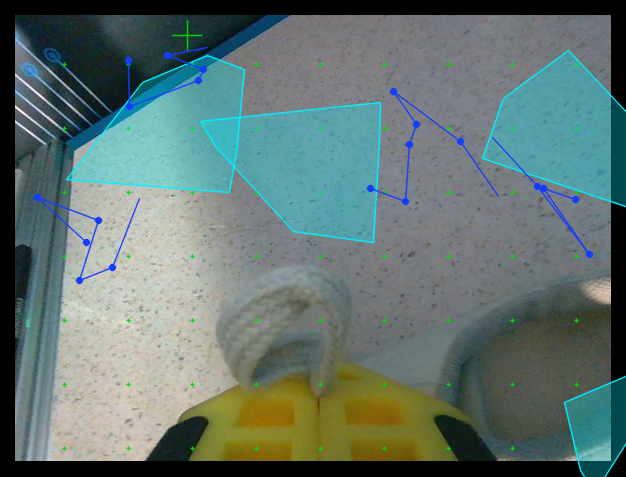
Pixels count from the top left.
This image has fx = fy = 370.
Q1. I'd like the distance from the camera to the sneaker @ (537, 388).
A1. 17.7 cm

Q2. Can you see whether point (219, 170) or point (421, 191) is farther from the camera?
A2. point (219, 170)

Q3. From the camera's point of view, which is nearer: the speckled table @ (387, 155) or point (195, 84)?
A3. the speckled table @ (387, 155)

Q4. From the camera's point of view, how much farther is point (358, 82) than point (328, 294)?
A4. 29.2 cm

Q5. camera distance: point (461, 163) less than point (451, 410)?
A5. nope

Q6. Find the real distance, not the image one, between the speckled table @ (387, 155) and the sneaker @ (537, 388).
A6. 18.9 cm

